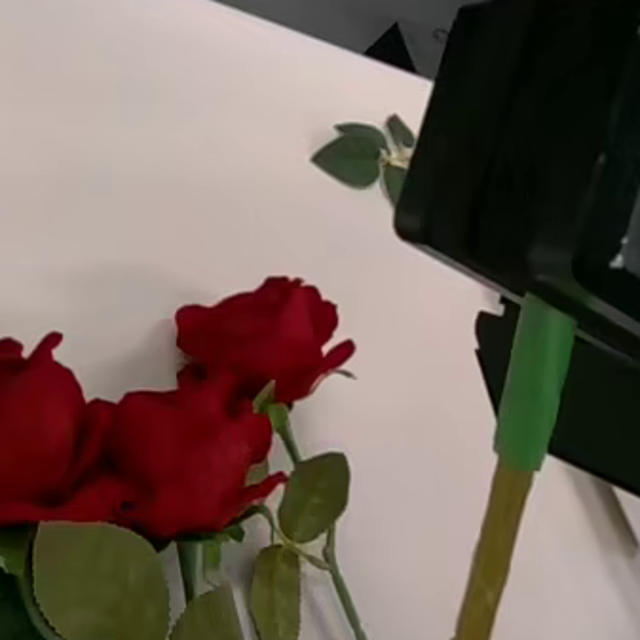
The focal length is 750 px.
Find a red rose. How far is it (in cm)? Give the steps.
Location: (283, 333)
Opposite edges: (198, 367), (337, 321)
Apparent size = sqrt((337 - 198)^2 + (367 - 321)^2) = 146 px
True size: about 7.3 cm
Distance from the camera = focal length * true size / apparent size = 750 * 7.3 / 146 = 37.5 cm
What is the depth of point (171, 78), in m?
0.490
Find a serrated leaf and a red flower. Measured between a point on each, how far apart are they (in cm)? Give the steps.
Serrated leaf: pixel (114, 595), depth: about 27.6 cm
Red flower: pixel (185, 460), depth: about 28.9 cm
Difference in the image plane: about 5.3 cm
Depth difference = 28.9 - 27.6 = 1.3 cm
Total distance = sqrt(difference in the image plane^2 + depth difference^2) = sqrt(5.3^2 + 1.3^2) = 5.5 cm
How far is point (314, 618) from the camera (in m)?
0.372
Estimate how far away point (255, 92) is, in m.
0.550
